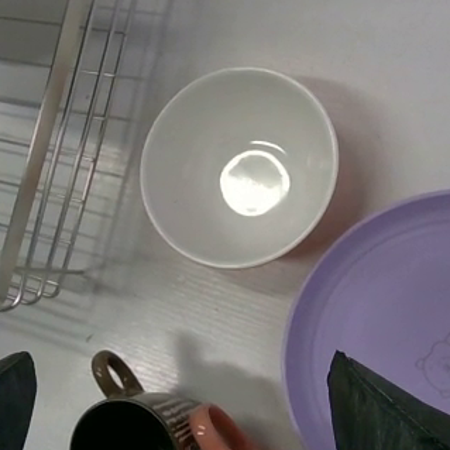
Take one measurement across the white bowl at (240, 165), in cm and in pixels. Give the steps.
Real size ≈ 11.6 cm
Edge pixels: (167, 240), (311, 96)
Size in pixels = √((311 − 167)² + (240 − 96)²) = 204 px
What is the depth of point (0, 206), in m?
0.442
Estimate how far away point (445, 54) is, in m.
0.336
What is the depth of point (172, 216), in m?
0.346
